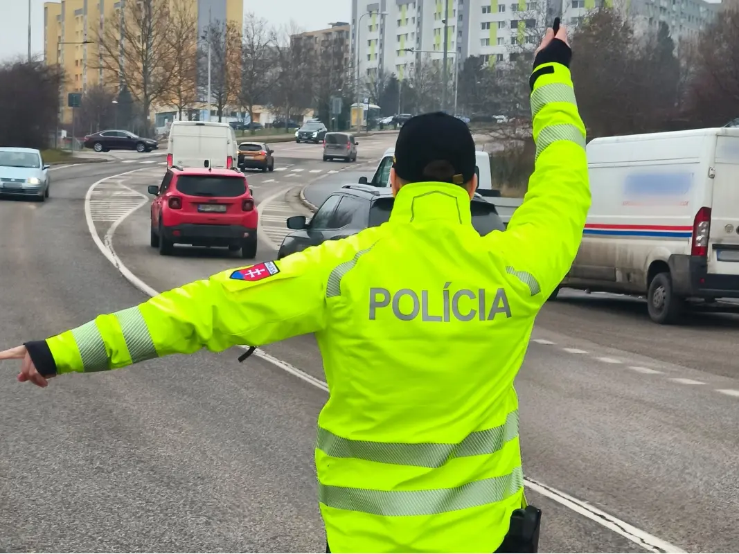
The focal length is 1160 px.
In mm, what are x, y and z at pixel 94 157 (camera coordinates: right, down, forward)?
(-16448, -7147, 69182)

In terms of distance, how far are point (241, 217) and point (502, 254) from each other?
20606 millimetres

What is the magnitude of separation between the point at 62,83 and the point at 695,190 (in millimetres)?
52076

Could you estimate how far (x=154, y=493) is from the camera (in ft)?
20.7

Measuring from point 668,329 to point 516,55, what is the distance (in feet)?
98.0

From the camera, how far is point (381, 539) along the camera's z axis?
8.36 ft

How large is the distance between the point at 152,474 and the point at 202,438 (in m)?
1.04

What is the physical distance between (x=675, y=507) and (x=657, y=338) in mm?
8628

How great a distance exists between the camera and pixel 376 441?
2.57 metres

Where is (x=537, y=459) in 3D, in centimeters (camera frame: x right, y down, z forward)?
(108, 117, 746)

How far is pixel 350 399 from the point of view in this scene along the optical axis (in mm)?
2601

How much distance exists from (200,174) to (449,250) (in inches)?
819

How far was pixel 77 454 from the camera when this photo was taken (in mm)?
7216

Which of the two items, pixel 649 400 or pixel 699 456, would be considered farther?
pixel 649 400

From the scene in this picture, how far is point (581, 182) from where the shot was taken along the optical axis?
2856mm

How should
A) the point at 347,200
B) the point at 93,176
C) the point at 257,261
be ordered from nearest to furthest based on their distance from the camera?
the point at 347,200
the point at 257,261
the point at 93,176

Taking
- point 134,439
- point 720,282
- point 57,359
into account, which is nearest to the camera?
point 57,359

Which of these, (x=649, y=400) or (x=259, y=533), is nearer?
(x=259, y=533)

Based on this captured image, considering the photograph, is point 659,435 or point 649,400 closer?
point 659,435

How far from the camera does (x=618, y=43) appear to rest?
4057 centimetres

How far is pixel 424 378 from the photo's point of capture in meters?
2.57

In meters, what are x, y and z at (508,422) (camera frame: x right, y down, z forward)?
(0.33, 0.34, 2.74)

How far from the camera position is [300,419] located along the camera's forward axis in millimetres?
8504
